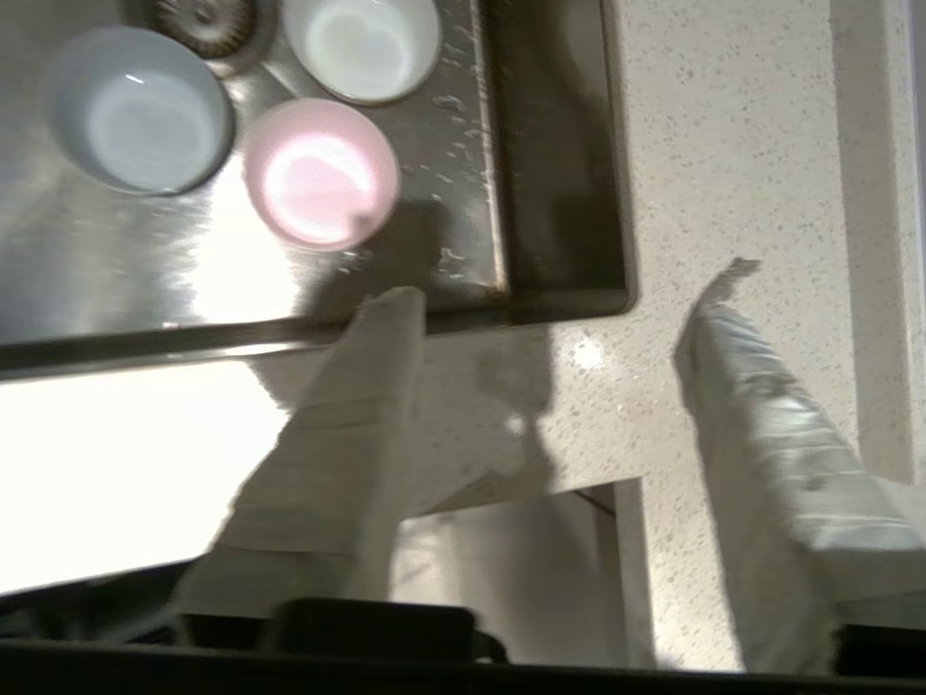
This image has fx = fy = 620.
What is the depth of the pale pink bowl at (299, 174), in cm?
51.9
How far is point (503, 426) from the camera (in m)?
0.360
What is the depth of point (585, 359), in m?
0.373
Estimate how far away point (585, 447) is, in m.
0.370
